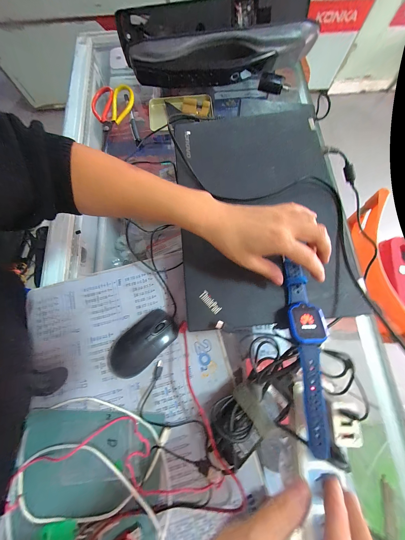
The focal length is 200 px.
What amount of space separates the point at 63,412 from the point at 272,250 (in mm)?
356

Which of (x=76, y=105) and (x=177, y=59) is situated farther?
(x=76, y=105)

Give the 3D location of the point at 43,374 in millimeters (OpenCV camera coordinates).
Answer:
(-237, 155, 292)

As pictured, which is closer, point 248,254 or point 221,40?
point 248,254

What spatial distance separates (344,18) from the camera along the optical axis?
114.9 centimetres

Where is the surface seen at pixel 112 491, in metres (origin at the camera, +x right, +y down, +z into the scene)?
(-0.116, 0.285, 0.252)

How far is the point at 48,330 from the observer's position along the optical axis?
0.308 meters

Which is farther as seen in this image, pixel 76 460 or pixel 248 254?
pixel 76 460

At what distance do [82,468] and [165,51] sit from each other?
70.6 centimetres

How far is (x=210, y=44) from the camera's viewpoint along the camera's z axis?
1.277 feet

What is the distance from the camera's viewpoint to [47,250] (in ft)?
1.109

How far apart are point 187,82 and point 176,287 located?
0.446 metres

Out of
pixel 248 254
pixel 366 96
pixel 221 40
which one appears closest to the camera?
pixel 248 254

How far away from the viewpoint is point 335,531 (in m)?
0.120

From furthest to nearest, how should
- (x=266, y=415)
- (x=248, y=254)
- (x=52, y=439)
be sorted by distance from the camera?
(x=52, y=439) → (x=266, y=415) → (x=248, y=254)

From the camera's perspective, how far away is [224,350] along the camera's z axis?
0.297 metres

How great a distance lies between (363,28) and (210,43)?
1652 millimetres

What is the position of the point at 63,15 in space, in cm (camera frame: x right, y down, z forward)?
(-82.9, -151.8, 116.9)

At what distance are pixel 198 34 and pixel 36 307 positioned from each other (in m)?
0.579

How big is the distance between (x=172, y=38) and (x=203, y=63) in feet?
0.229

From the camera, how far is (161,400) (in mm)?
282

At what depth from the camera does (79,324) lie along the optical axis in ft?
1.021

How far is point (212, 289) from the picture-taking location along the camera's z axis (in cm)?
26.1
